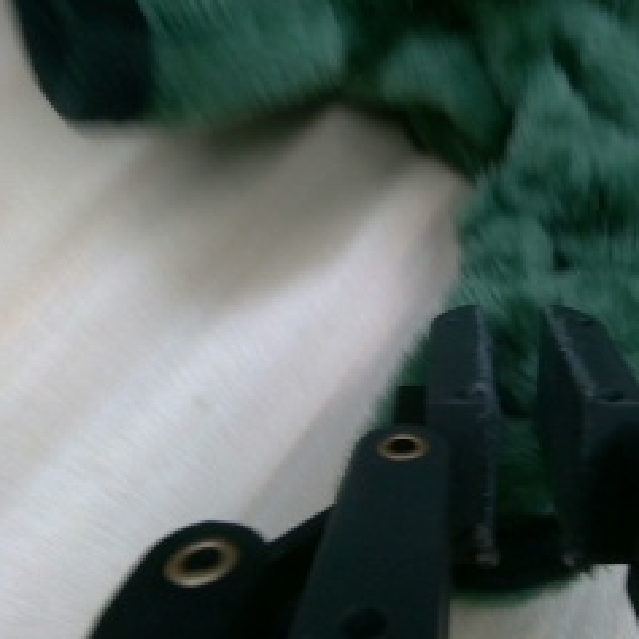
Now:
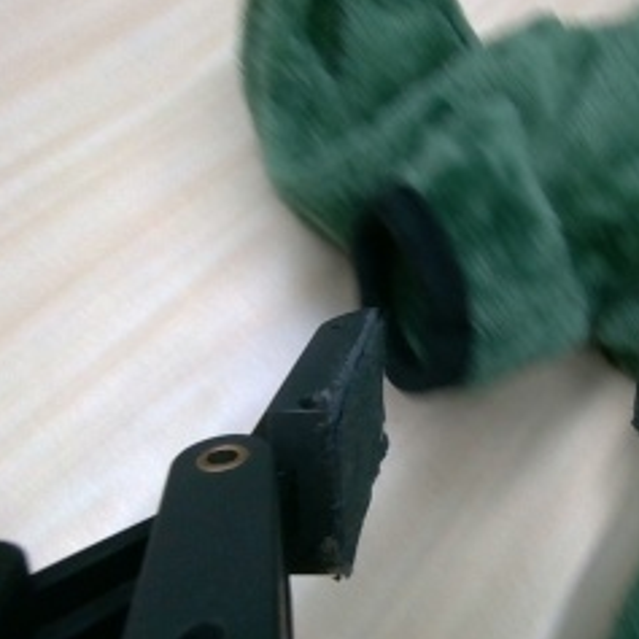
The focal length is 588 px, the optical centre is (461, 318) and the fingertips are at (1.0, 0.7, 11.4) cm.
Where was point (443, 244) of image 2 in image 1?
out of view
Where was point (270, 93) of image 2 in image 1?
out of view
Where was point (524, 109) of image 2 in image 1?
out of view
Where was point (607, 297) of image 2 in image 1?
[384, 35]
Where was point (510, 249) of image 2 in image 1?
out of view
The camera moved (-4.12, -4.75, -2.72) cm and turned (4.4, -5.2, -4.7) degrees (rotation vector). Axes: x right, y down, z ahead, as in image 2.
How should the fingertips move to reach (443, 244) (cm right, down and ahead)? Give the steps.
In image 1: out of view, so can't triangulate
Depth: about 13.7 cm
Right of the camera = (x - centre x) * depth / focal length = (443 - 461) * 13.7 / 588 = -0.4 cm
Down from the camera = (y - centre y) * depth / focal length = (244 - 318) * 13.7 / 588 = -1.7 cm
From the fingertips = (right, down, depth) - fingertips = (-0.4, -1.7, 13.7) - (1.0, 0.7, 11.4) = (-1.4, -2.4, 2.3) cm
Between the fingers? no
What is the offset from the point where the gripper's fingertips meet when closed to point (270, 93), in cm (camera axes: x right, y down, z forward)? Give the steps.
In image 1: out of view, so can't triangulate
Depth: about 18.8 cm
Right of the camera = (x - centre x) * depth / focal length = (270 - 461) * 18.8 / 588 = -6.1 cm
Down from the camera = (y - centre y) * depth / focal length = (93 - 318) * 18.8 / 588 = -7.2 cm
From the fingertips = (right, down, depth) - fingertips = (-6.1, -7.2, 18.8) - (1.0, 0.7, 11.4) = (-7.1, -7.9, 7.4) cm
Between the fingers? no
